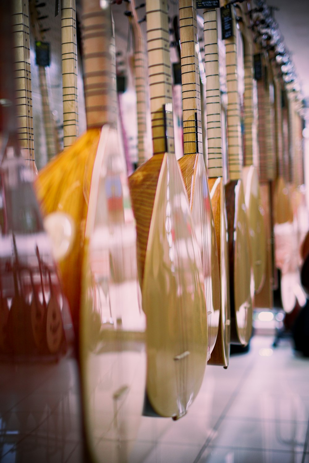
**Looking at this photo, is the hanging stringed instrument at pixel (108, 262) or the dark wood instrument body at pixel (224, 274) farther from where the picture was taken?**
dark wood instrument body

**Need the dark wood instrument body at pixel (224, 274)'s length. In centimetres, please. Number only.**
40

